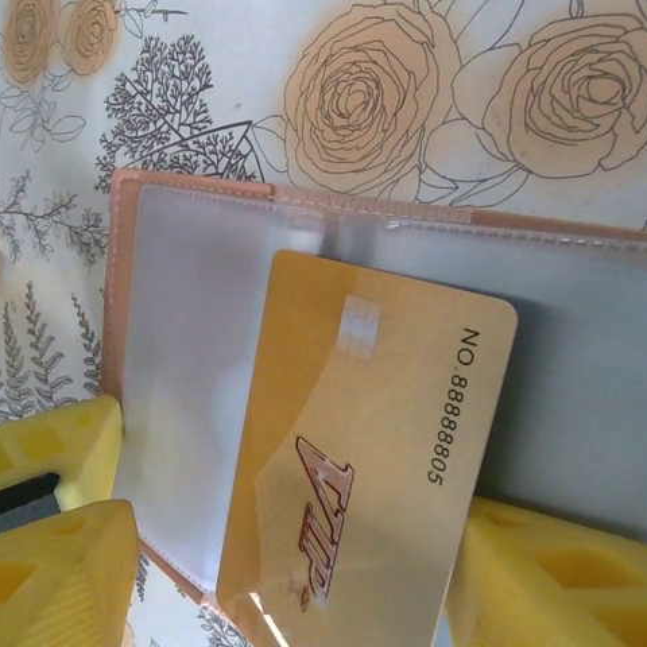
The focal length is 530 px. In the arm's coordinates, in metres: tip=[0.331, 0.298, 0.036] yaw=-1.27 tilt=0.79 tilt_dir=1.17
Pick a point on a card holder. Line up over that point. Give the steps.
Card holder: at (597, 444)
Spot straight below the gripper: (312, 511)
Offset right in the picture ≈ 0.046 m
Offset up in the picture ≈ 0.015 m
Picture right, in the arm's axes = (cos(yaw), sin(yaw)) = (cos(-1.27), sin(-1.27)) = (0.296, -0.955)
Picture up, in the arm's axes = (-sin(yaw), cos(yaw)) = (0.955, 0.296)
Move = offset right × picture right + offset up × picture up = 0.046 × (0.296, -0.955) + 0.015 × (0.955, 0.296) = (0.028, -0.039) m
Goal = tip + move = (0.331, 0.298) + (0.028, -0.039) = (0.359, 0.259) m
Length of the move = √(0.028² + (-0.039)²) = 0.048 m
Already lined up (within 0.02 m)? 0.048 ≥ 0.02, so no
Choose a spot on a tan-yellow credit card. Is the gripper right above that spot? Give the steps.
Tan-yellow credit card: at (379, 374)
Spot straight below the gripper: (312, 511)
Offset right in the picture ≈ 0.016 m
Offset up in the picture ≈ 0.027 m
Picture right, in the arm's axes = (cos(yaw), sin(yaw)) = (cos(-1.27), sin(-1.27)) = (0.296, -0.955)
Picture up, in the arm's axes = (-sin(yaw), cos(yaw)) = (0.955, 0.296)
Move = offset right × picture right + offset up × picture up = 0.016 × (0.296, -0.955) + 0.027 × (0.955, 0.296) = (0.031, -0.007) m
Goal = tip + move = (0.331, 0.298) + (0.031, -0.007) = (0.362, 0.291) m
Length of the move = √(0.031² + (-0.007)²) = 0.032 m
Lined up (within 0.02 m)? 0.032 ≥ 0.02, so no
